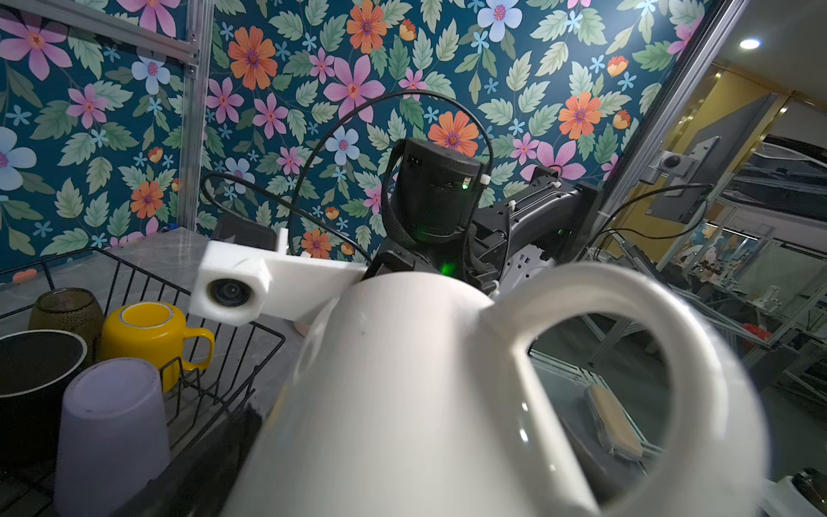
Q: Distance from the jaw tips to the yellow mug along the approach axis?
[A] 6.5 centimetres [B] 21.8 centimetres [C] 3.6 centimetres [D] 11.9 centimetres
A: B
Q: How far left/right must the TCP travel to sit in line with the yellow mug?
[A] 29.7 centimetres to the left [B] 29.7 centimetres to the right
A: A
